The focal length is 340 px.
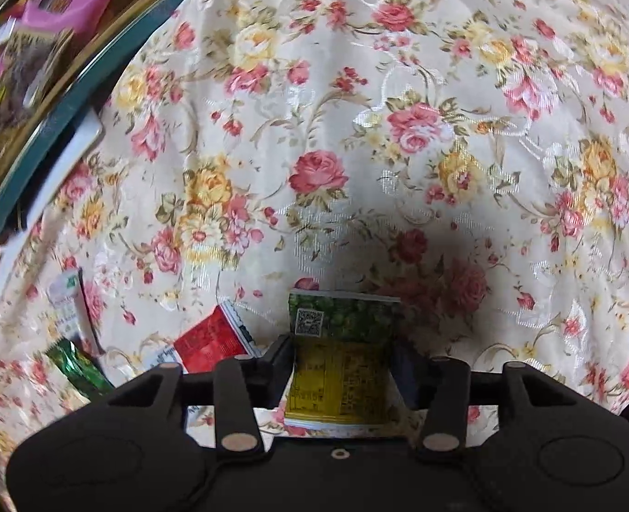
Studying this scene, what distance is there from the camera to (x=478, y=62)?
0.15 metres

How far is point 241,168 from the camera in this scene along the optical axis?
171 mm

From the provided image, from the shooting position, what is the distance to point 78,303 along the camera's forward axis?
0.19m

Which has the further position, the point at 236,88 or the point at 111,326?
the point at 111,326

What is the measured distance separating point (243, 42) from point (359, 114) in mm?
81

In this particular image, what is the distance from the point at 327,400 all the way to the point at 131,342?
13.1 centimetres

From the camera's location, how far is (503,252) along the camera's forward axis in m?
0.15

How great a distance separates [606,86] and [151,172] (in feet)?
0.94

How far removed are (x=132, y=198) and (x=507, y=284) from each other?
216 mm

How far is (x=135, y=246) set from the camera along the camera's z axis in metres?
0.19

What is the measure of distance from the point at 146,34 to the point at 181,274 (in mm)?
150

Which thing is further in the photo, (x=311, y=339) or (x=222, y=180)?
(x=222, y=180)

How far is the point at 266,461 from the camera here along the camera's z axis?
0.05 metres

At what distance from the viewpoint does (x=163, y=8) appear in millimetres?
153

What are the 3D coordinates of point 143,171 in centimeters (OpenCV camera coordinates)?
(-10.3, -5.1, 18.4)

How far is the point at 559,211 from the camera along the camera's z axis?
0.472 ft

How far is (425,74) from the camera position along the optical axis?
157 mm

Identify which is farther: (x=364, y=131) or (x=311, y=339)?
(x=364, y=131)

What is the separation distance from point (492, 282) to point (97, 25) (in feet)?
0.91

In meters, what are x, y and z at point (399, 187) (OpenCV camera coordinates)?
(0.041, -0.033, 0.160)

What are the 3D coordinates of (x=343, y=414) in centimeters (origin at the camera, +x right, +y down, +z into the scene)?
(1.2, 7.0, 13.9)
